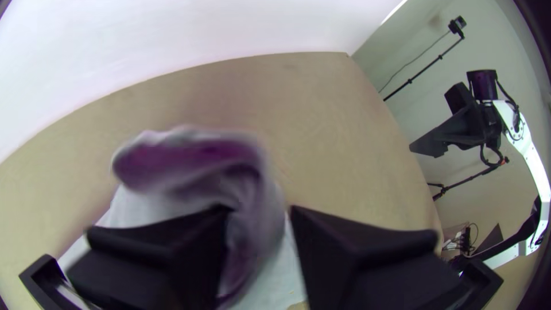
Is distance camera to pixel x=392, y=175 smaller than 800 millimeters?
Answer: Yep.
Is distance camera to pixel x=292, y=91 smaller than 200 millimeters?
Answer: Nope.
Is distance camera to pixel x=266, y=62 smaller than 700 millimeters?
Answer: Yep.
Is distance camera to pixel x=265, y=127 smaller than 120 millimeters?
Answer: Nope.
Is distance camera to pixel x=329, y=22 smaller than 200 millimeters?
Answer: Nope.
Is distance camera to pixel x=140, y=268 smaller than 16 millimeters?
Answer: Nope.
